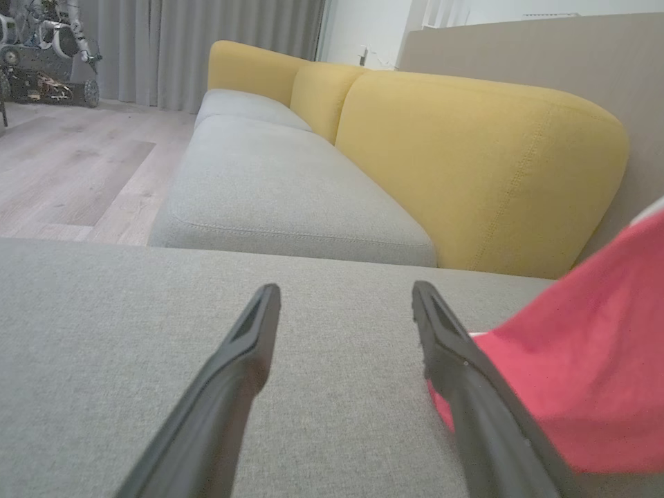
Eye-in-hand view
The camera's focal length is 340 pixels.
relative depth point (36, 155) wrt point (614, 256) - 134.5 cm
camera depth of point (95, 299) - 29.6 cm
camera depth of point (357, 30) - 232.0 cm
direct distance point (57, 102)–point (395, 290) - 317.2 cm
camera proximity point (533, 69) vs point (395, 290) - Point (395, 290)
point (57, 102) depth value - 251.0 cm
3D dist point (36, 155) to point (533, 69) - 202.1 cm
